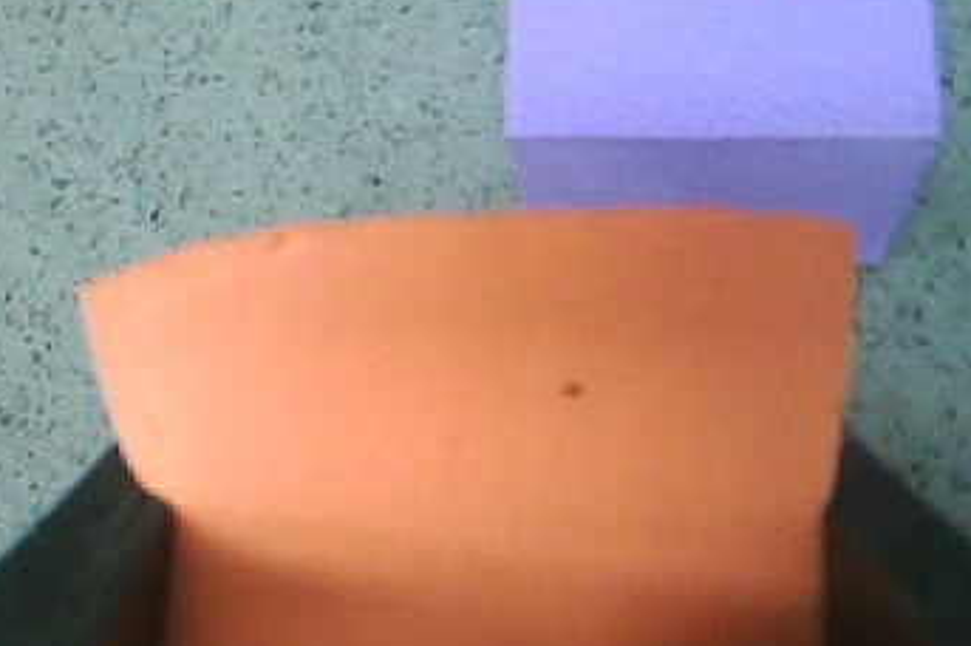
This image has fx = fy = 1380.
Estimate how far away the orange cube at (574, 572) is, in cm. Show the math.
Real size ≈ 4.6 cm
Edges: (174, 572), (822, 572)
Size in the image = 822 - 174 = 648 px
Depth = focal length × real size / size in the image = 1380 × 4.6 / 648 = 9.8 cm
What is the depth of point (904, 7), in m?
0.196
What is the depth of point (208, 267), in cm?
10.0
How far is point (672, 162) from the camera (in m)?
0.201
